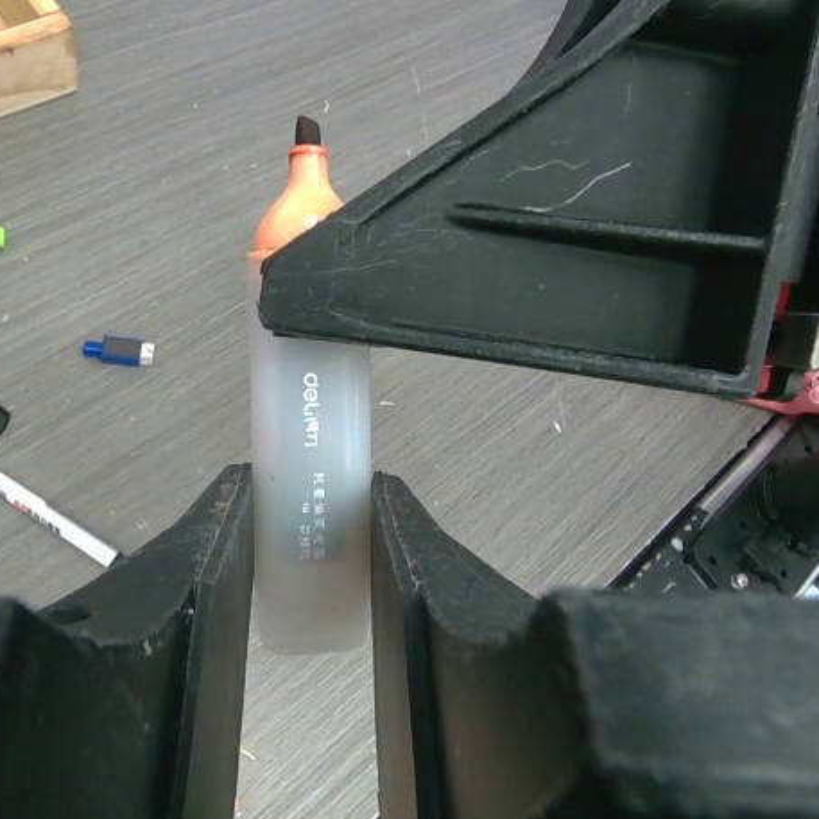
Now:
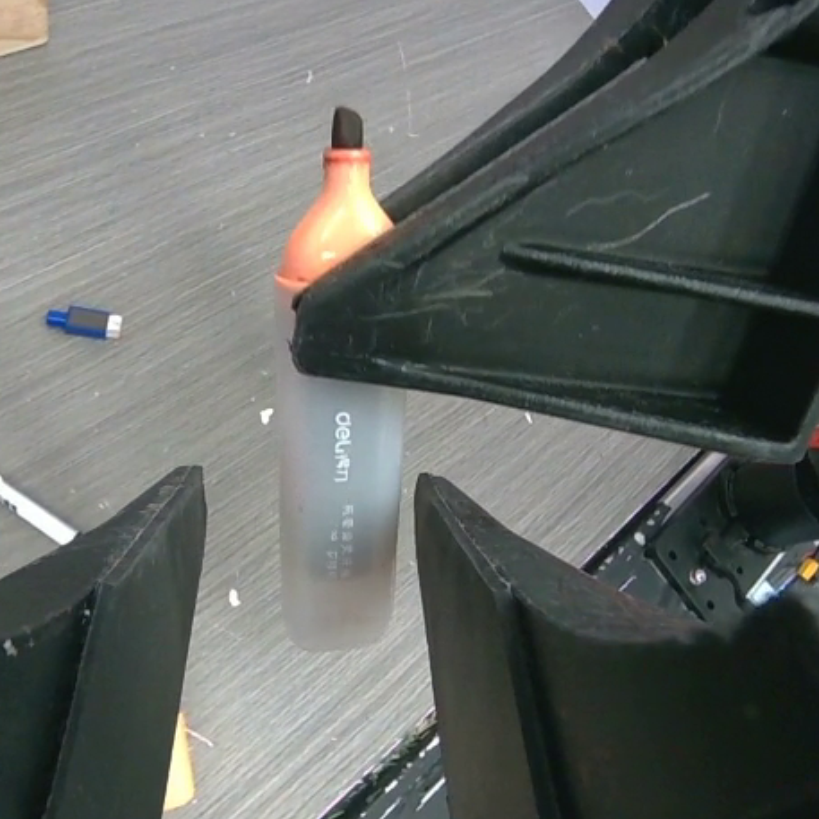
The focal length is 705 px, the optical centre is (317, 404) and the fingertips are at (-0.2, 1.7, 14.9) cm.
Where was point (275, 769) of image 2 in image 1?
[316, 782]
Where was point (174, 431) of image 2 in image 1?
[207, 452]
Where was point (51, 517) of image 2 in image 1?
[92, 538]
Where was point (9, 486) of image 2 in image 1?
[52, 509]
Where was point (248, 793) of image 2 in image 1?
[290, 805]
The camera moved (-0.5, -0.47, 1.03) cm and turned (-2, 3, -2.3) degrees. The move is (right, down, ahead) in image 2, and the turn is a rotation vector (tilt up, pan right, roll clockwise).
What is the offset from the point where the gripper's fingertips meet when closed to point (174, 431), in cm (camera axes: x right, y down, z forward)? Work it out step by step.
In image 1: (207, 452)
Lens distortion: small
Without the rotation = (207, 452) rotated by (2, -3, 2.3) degrees = (168, 422)
Parallax in y = 422 - 431 = -9 px, too small to triangulate
Depth ~ 39.8 cm
Right of the camera = (x - centre x) * depth / focal length = (174 - 317) * 39.8 / 705 = -8.1 cm
Down from the camera = (y - centre y) * depth / focal length = (431 - 404) * 39.8 / 705 = 1.5 cm
From the fingertips = (right, down, depth) - fingertips = (-8.1, 1.5, 39.8) - (-0.2, 1.7, 14.9) = (-7.9, -0.2, 24.9) cm
Would closing now pinch that exact spot? no
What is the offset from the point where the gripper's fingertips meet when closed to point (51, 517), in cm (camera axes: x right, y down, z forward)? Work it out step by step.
In image 1: (92, 538)
Lens distortion: small
Without the rotation = (92, 538) rotated by (2, -3, 2.3) degrees = (47, 505)
Parallax in y = 505 - 517 = -12 px
Pixels from centre = 505 - 404 = 101 px
Depth = (focal length * move down - pixels from centre * move ahead) / parallax = (705 * (-0.47) - 101 * 1.03) / (-12) = (-331.35 - 104.03) / (-12) = -435.38 / (-12) = 36.3 cm
Right of the camera = (x - centre x) * depth / focal length = (51 - 317) * 36.3 / 705 = -13.7 cm
Down from the camera = (y - centre y) * depth / focal length = (517 - 404) * 36.3 / 705 = 5.8 cm
From the fingertips = (right, down, depth) - fingertips = (-13.7, 5.8, 36.3) - (-0.2, 1.7, 14.9) = (-13.5, 4.1, 21.4) cm
Would closing now pinch that exact spot? no
